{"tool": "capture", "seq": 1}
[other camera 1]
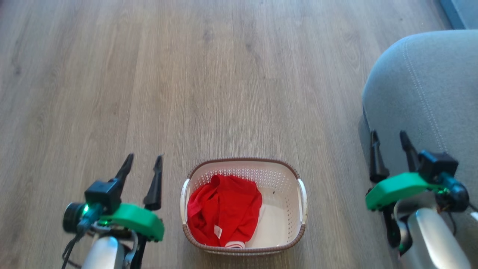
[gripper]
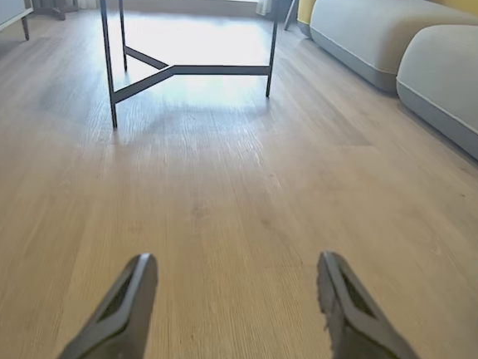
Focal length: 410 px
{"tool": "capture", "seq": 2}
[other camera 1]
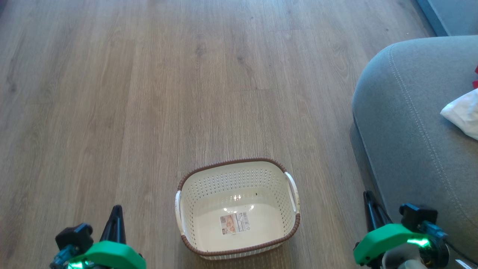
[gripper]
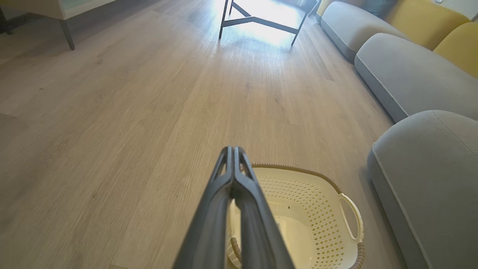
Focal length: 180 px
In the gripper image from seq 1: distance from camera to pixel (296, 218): 1.022 metres
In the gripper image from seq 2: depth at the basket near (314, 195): 0.516 metres
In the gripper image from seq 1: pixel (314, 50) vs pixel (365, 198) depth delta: 1.498 metres
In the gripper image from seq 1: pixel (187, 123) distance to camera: 1.480 metres
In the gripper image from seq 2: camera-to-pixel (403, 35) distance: 1.537 metres
